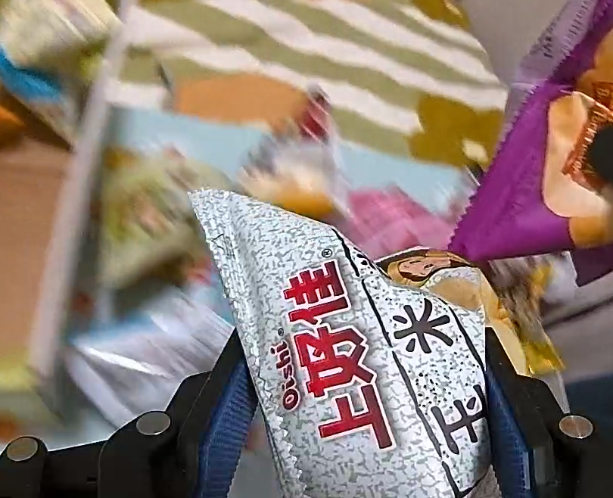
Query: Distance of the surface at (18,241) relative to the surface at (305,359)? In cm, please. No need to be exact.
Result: The surface at (18,241) lies at a distance from the surface at (305,359) of about 26 cm.
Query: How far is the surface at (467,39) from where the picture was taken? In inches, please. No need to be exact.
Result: From the lens, the surface at (467,39) is about 40 in away.
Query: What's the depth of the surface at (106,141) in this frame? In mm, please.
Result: Measured from the camera, the surface at (106,141) is 342 mm away.
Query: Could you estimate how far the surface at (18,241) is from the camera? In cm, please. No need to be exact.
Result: The surface at (18,241) sits 28 cm from the camera.
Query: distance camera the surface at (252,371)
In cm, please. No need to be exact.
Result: The distance from the camera to the surface at (252,371) is 10 cm.
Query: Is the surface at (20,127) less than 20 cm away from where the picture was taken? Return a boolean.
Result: false
